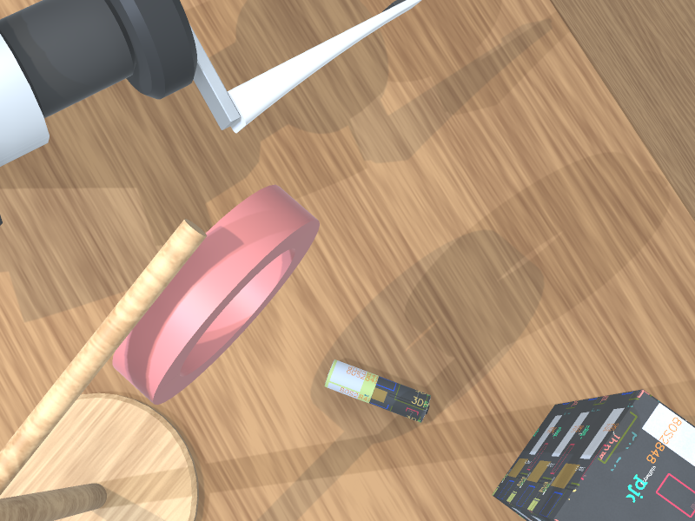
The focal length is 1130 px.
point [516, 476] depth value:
26 in.
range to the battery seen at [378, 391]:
28 in.
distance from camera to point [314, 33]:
30 in.
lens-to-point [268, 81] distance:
22 in.
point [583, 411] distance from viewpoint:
24 in.
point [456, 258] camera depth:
29 in.
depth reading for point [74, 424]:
28 in.
